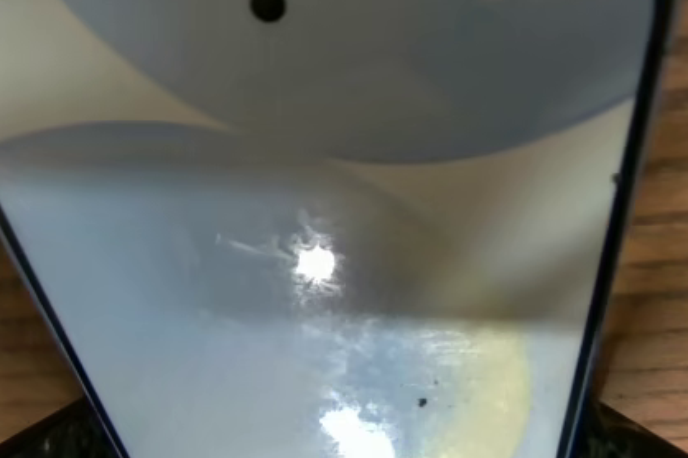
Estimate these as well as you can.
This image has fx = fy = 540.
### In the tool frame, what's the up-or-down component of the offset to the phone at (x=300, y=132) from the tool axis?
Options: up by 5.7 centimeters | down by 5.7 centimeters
up by 5.7 centimeters

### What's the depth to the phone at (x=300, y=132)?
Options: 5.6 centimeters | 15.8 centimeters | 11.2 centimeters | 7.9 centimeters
5.6 centimeters

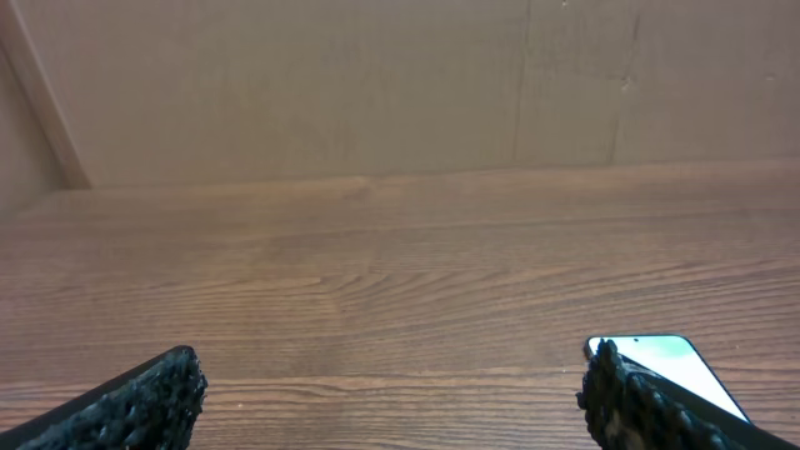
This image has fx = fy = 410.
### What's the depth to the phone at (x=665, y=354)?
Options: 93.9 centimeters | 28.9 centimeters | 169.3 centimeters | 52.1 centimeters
28.9 centimeters

